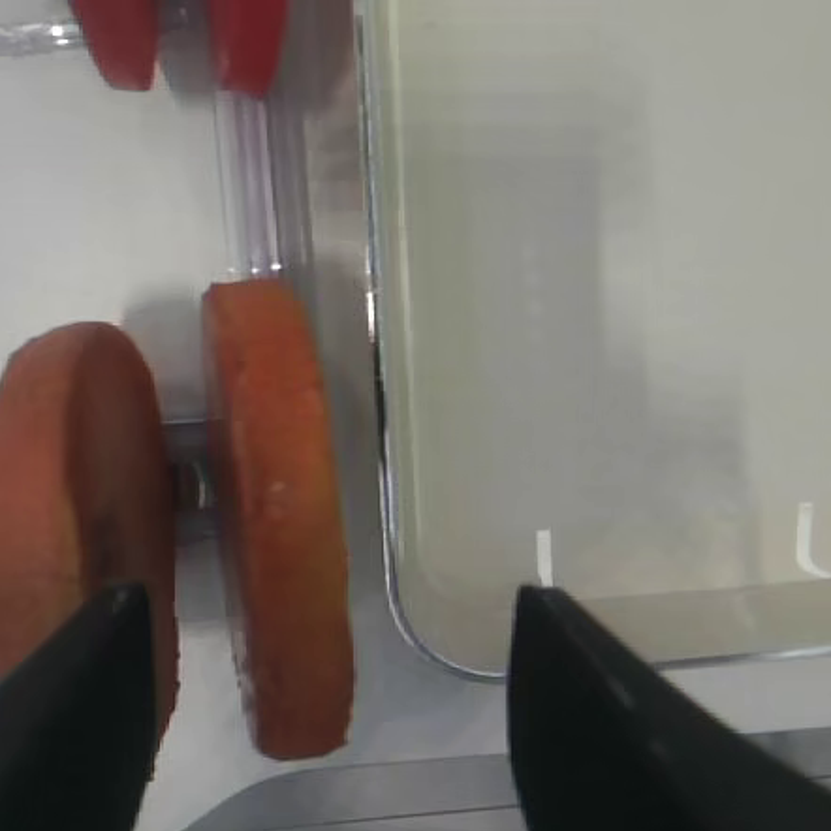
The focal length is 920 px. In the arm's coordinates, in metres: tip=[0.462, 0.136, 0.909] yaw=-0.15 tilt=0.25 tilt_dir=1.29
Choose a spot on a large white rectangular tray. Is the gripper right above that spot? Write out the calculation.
Large white rectangular tray: pixel (625, 281)
Where the gripper would land: (324, 561)
Gap right in the picture ≈ 0.083 m
Gap up in the picture ≈ 0.045 m
Picture right, in the arm's axes = (cos(yaw), sin(yaw)) = (cos(-0.15), sin(-0.15)) = (0.989, -0.149)
Picture up, in the arm's axes = (-sin(yaw), cos(yaw)) = (0.149, 0.989)
Move = gap right × picture right + gap up × picture up = 0.083 × (0.989, -0.149) + 0.045 × (0.149, 0.989) = (0.089, 0.032) m
Target = tip + move = (0.462, 0.136) + (0.089, 0.032) = (0.551, 0.168) m
Distance to move = √(0.089² + 0.032²) = 0.095 m
Lined up (within 0.02 m)? 0.095 ≥ 0.02, so no
